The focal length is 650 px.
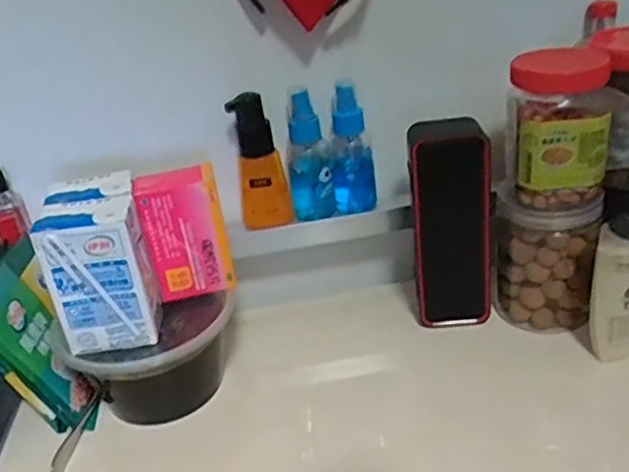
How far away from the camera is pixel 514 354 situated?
543 millimetres

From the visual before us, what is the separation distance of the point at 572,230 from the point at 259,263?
0.278 m

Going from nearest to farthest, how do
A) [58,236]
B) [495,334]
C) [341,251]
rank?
[58,236] < [495,334] < [341,251]

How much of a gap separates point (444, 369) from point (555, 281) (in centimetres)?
11.7

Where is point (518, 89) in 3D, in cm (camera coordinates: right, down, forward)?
(15.2, -10.9, 48.9)

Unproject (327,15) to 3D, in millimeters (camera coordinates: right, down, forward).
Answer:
(10, -176, 522)

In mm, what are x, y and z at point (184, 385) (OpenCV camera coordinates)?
(-112, 128, 561)

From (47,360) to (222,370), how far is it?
13.9 cm

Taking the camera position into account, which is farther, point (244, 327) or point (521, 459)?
point (244, 327)

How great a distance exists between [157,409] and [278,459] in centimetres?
13.4

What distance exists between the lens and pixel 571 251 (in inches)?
20.43

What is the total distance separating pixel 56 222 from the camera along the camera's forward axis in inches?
17.38

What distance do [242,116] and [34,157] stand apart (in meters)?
0.191

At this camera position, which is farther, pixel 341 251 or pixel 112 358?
pixel 341 251

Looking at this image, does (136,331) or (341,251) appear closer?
(136,331)

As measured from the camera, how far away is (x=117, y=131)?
573 millimetres

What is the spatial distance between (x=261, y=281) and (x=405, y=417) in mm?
212

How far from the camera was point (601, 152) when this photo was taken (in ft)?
1.564

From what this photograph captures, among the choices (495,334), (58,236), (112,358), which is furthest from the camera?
(495,334)

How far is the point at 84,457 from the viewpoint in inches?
19.57

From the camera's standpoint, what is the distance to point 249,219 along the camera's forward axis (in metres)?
0.594

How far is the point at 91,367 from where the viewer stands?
0.482 m

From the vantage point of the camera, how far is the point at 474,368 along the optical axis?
1.741 ft
